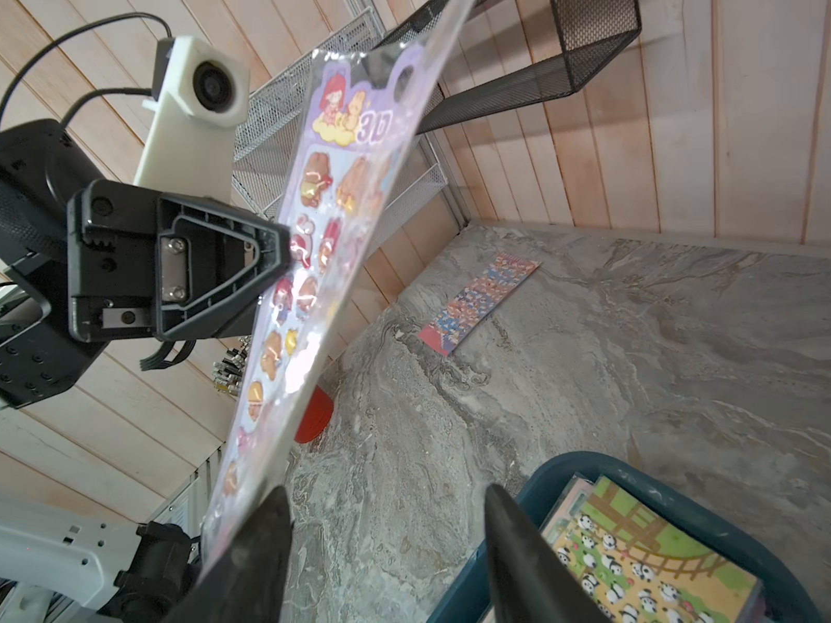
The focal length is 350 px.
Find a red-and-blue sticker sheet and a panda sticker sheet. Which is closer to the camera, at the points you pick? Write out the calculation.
Red-and-blue sticker sheet: at (480, 303), depth ≈ 60.4 cm
Panda sticker sheet: at (640, 561), depth ≈ 24.5 cm
Compare the depths: 24.5 < 60.4
Answer: panda sticker sheet
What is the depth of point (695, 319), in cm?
38.1
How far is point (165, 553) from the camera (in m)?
0.398
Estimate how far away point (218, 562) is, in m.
0.066
